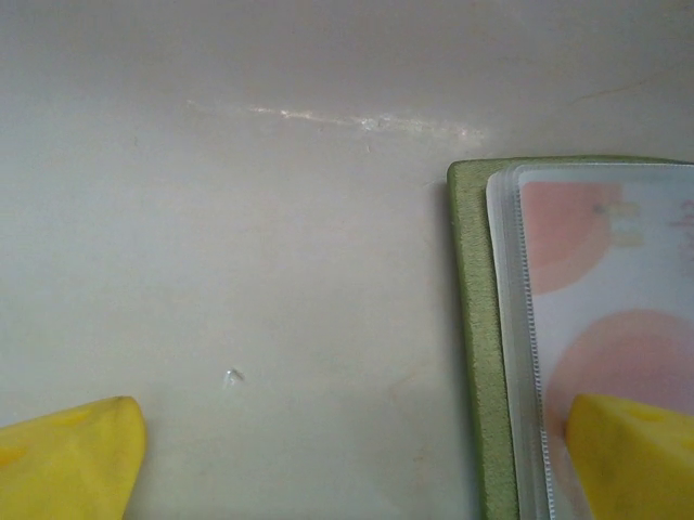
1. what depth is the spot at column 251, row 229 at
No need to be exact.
0.11 m
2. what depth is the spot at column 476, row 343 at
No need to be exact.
0.11 m
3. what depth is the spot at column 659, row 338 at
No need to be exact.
0.10 m
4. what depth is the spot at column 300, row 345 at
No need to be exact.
0.11 m
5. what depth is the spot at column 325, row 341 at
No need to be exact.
0.11 m
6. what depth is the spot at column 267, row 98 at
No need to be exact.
0.12 m
